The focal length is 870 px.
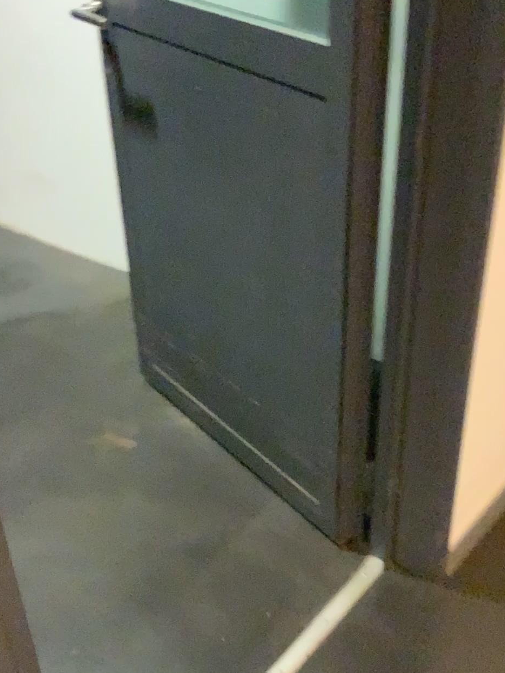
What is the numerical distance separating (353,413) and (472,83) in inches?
26.4

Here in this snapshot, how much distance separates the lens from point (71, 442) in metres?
2.25

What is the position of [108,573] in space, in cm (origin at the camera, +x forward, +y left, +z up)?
(185, 31, -51)

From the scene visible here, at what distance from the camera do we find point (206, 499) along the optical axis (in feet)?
6.69

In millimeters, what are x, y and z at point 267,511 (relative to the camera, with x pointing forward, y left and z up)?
(1996, -35, -404)

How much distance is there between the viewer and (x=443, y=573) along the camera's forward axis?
1.80 m

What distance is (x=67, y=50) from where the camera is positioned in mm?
2784

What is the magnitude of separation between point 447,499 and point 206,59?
966 mm

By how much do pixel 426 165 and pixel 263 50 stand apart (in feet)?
1.21

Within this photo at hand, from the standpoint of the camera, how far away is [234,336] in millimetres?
1957

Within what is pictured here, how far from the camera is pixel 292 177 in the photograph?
158 cm

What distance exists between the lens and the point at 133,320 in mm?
2401

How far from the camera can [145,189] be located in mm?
2070

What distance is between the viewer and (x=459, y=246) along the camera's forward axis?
4.62ft

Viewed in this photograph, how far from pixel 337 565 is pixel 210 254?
2.37ft

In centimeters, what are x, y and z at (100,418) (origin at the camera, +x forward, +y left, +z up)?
(233, 41, -22)

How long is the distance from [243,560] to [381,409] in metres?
0.48
